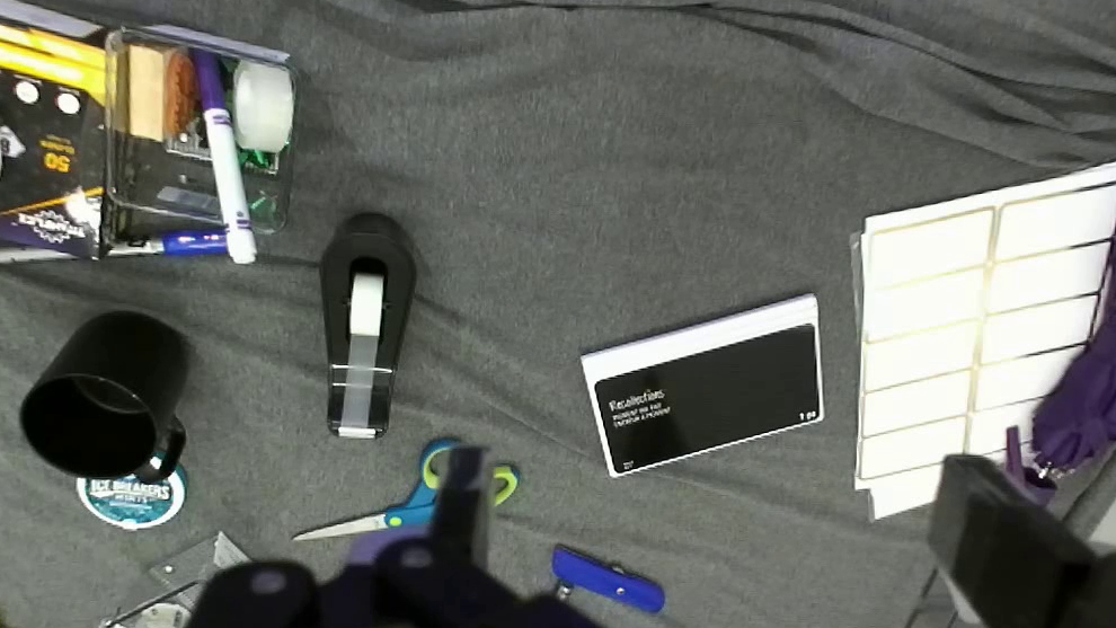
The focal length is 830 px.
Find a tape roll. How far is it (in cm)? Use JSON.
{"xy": [259, 80], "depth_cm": 47.8}
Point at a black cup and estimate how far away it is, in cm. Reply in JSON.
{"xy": [99, 404], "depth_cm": 58.4}
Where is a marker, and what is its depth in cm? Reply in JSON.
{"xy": [210, 80], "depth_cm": 49.5}
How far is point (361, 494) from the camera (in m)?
0.71
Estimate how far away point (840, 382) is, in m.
0.72
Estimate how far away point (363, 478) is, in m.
0.70
